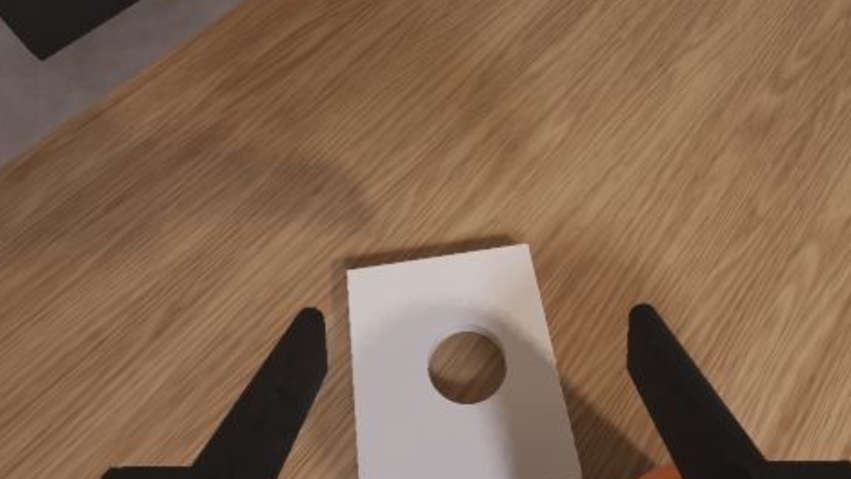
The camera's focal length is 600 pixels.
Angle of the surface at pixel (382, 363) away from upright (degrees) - 90°
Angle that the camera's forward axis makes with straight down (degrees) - 27°
